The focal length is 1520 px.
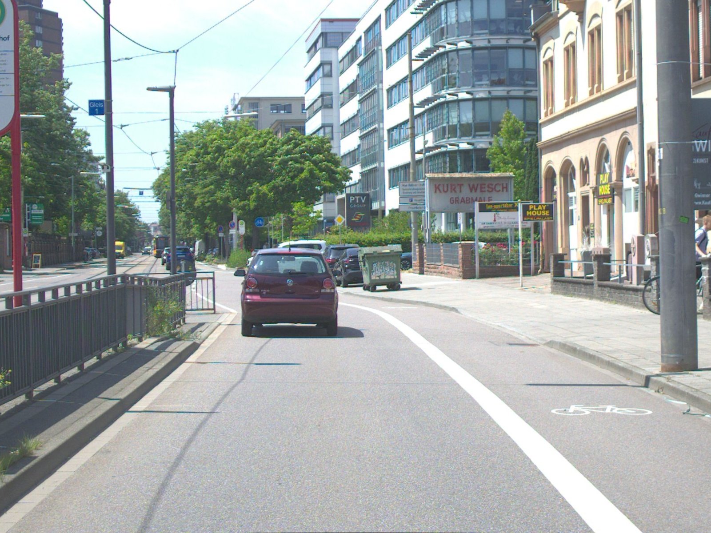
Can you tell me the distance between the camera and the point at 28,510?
8715mm

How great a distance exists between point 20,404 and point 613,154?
37.6 metres

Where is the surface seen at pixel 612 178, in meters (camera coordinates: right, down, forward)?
(8.14, -2.76, 48.31)

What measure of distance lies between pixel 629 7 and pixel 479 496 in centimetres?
3754

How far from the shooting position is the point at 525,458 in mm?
10931

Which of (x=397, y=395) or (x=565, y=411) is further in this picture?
(x=397, y=395)

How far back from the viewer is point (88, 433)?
11.4 meters

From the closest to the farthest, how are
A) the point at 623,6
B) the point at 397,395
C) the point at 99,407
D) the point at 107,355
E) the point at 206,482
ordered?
the point at 206,482
the point at 99,407
the point at 397,395
the point at 107,355
the point at 623,6

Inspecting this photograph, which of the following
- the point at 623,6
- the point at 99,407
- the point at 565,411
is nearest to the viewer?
the point at 99,407

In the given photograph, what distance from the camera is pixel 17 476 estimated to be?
913 centimetres

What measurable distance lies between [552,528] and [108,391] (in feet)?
23.2

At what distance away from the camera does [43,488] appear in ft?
30.9

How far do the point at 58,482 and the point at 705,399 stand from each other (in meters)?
6.88

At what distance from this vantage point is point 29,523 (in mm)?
8334

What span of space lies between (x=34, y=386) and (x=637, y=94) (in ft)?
110

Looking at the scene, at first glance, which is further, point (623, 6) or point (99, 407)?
point (623, 6)

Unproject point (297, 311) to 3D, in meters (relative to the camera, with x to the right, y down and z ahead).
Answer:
(-0.91, 0.71, 24.12)

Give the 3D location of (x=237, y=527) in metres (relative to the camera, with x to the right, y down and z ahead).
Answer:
(-0.64, 1.41, 8.26)

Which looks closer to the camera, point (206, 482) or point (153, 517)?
point (153, 517)

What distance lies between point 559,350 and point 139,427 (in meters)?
10.4

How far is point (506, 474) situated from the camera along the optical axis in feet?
33.5

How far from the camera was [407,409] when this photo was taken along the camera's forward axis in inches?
558

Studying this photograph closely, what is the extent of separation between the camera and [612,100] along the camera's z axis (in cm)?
4772
